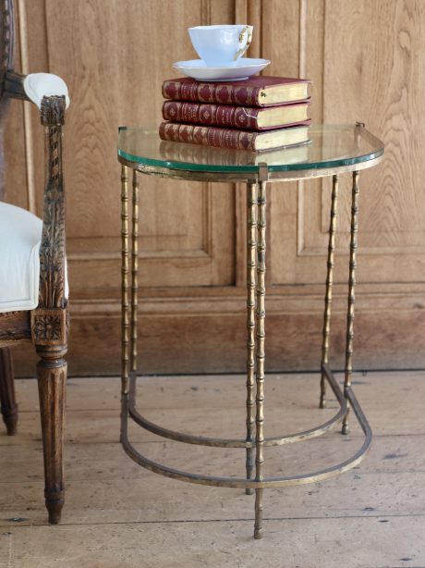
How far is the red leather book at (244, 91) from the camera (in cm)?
234.2
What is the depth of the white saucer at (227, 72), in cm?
237.7
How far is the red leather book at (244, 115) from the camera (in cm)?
234.4
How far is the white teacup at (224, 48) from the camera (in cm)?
239.3
